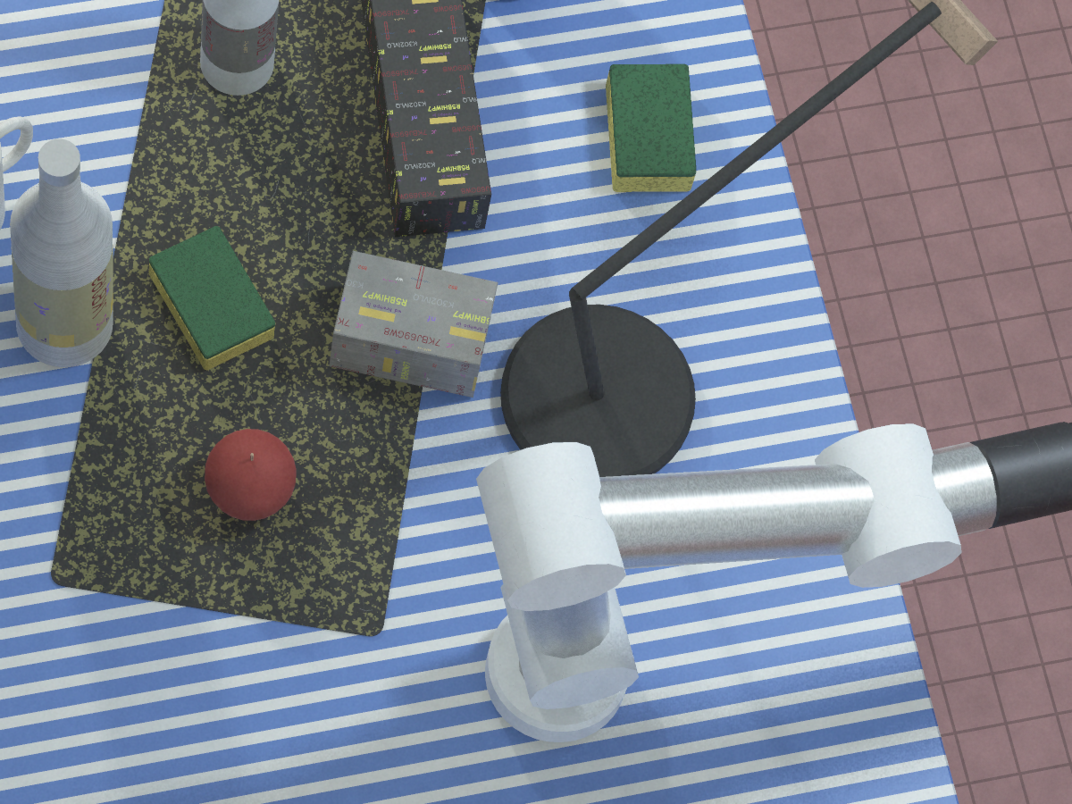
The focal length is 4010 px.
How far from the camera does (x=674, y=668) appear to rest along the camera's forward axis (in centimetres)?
310.2

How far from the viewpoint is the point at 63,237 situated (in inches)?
116.21

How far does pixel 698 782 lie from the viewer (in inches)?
120.84

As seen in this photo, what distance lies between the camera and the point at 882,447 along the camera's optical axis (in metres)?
2.824

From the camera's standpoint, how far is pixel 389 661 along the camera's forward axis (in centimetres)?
308.2

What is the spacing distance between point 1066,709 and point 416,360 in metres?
1.070

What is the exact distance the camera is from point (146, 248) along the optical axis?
10.469 ft

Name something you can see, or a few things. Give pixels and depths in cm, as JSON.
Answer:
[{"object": "sponge", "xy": [650, 128], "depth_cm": 323.8}, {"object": "box", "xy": [412, 323], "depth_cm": 311.5}]

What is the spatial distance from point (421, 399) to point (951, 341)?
104.2 cm

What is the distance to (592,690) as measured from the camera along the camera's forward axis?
298.9 cm

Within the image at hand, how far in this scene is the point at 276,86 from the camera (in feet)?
10.684

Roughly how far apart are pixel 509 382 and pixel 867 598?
12.92 inches

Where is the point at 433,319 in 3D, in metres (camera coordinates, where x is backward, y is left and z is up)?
(-3.118, 0.080, 0.064)

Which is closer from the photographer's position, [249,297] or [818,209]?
[249,297]

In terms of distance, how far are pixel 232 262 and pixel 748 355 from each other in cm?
41.8

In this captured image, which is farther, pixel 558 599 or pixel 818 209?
pixel 818 209

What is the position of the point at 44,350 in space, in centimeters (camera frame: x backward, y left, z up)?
(-312.2, 38.3, 4.0)

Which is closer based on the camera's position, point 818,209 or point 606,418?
point 606,418
